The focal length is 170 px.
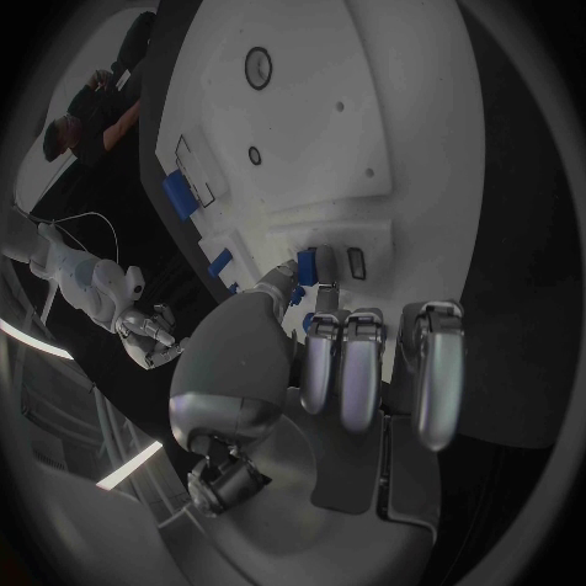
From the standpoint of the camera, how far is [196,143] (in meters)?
0.128

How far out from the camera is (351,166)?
7.7cm

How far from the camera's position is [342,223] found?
0.107 meters

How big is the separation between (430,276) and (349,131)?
0.288 feet

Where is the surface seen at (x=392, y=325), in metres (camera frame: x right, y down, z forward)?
(0.092, 0.024, 0.139)

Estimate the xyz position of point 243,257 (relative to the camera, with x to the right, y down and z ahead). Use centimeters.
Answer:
(-6.8, -3.8, 22.3)

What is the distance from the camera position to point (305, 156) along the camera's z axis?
8.9 cm

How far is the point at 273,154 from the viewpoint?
100 mm

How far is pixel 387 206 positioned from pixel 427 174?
0.094 feet

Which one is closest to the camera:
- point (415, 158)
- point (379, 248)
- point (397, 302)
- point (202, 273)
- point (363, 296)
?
point (415, 158)

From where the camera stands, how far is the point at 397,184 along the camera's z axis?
0.074 m

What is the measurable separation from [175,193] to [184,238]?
0.312 m

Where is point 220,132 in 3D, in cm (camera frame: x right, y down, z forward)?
(-6.6, -11.8, 11.9)

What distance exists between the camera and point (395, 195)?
0.078 meters

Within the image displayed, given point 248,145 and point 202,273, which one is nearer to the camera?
point 248,145

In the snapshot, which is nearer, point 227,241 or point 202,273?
point 227,241

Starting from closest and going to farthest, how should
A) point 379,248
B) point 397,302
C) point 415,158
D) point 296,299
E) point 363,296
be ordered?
point 415,158, point 379,248, point 397,302, point 363,296, point 296,299

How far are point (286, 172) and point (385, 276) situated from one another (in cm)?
8.9

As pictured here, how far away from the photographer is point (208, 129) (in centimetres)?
12.3

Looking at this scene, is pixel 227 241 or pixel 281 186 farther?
pixel 227 241

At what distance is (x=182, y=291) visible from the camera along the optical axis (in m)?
0.865

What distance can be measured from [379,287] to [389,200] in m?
0.052

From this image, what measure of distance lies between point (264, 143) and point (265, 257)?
0.121 metres
